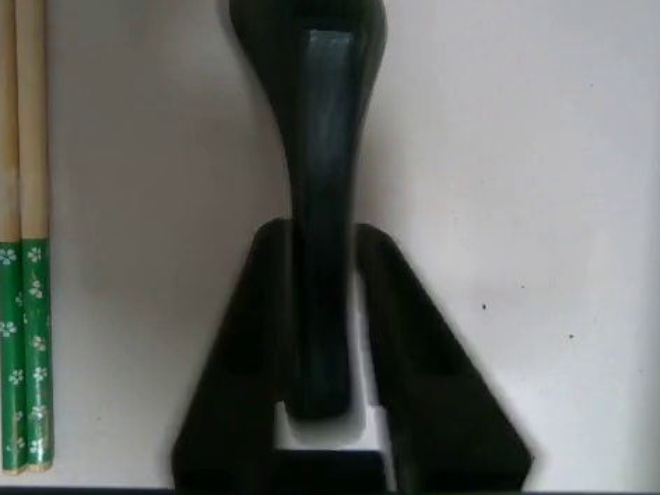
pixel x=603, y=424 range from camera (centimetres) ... 20.2
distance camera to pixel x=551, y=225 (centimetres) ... 17.8
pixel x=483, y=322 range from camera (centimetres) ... 18.2
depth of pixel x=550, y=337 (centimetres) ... 18.9
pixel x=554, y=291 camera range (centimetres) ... 18.5
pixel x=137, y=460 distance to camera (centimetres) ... 16.5
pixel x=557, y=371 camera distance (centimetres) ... 19.3
